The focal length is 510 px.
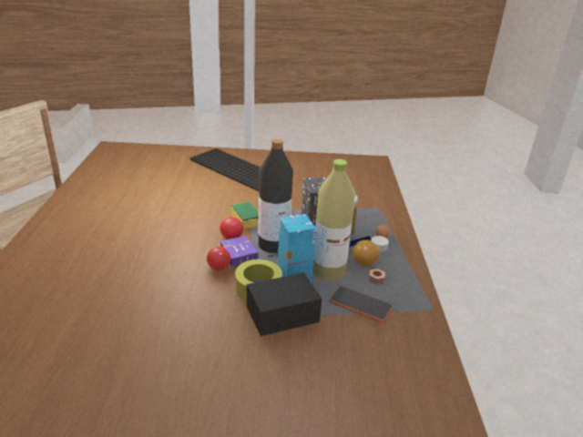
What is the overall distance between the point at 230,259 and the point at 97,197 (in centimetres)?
57.0

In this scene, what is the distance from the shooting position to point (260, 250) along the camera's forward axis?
1396 millimetres

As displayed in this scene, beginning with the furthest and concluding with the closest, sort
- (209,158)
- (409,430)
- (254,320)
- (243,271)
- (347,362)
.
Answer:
(209,158) > (243,271) > (254,320) > (347,362) > (409,430)

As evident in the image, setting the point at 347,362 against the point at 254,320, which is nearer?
the point at 347,362

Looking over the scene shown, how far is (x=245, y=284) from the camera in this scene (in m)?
1.189

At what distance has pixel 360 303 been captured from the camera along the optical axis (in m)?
1.210

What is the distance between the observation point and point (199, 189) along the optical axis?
1.687m

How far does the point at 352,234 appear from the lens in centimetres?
149.1

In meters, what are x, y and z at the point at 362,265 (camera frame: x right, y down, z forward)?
(0.187, 0.124, 1.344)

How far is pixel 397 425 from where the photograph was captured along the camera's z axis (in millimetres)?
932

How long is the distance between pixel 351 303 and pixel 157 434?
525 millimetres

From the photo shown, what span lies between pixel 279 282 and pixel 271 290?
0.117 feet

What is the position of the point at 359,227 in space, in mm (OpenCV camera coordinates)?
(205, 26, 1529)

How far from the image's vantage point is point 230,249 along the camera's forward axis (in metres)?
1.347

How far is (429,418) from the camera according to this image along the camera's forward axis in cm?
94.9

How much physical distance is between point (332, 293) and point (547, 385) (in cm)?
124.9

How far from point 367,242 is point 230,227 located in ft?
1.239

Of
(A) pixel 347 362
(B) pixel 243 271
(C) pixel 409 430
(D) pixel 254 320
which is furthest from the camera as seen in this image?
(B) pixel 243 271

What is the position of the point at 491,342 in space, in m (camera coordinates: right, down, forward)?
(0.857, 0.533, 2.173)

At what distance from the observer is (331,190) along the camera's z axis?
1.180 meters

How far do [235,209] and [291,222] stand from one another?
34.5 cm

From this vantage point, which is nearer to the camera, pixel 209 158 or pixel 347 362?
pixel 347 362

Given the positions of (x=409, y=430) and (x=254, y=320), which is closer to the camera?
(x=409, y=430)
